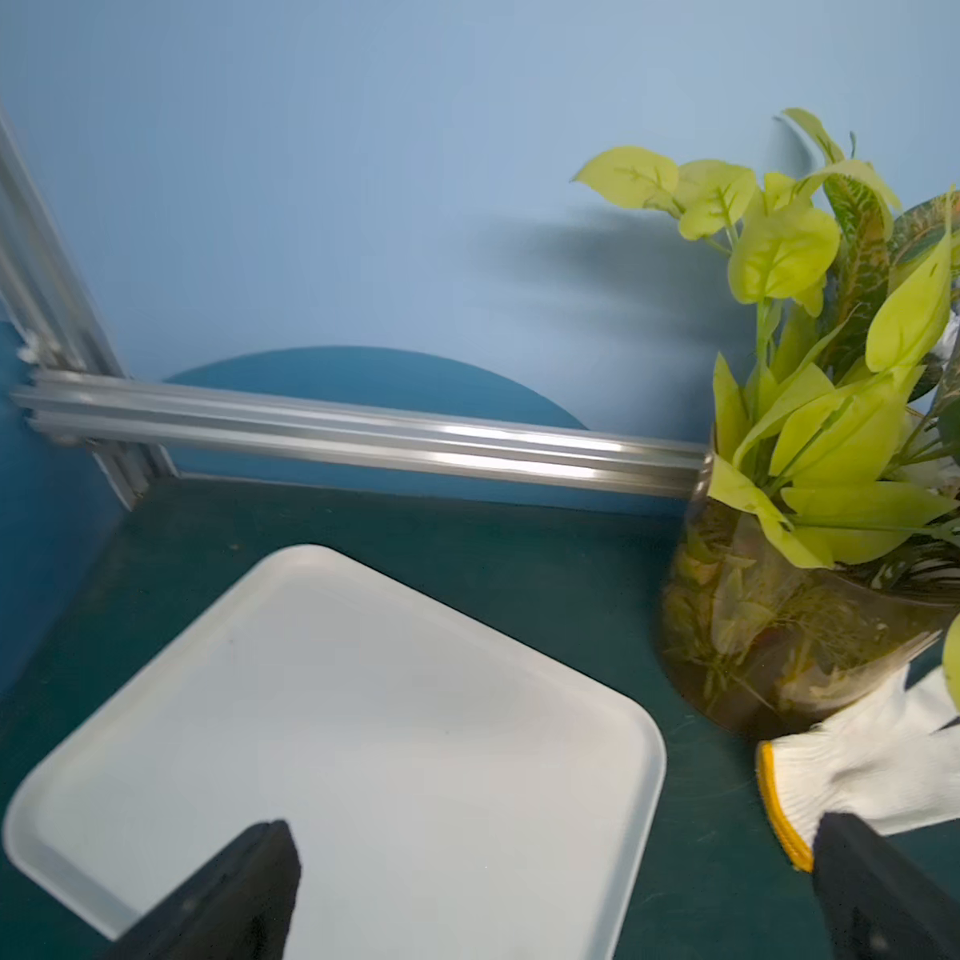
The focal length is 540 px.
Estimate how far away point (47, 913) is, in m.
0.250
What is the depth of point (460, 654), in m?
0.361
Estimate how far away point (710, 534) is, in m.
0.293
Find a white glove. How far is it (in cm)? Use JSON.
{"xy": [882, 765], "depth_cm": 33.6}
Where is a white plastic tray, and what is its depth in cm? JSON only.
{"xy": [456, 771], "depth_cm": 31.3}
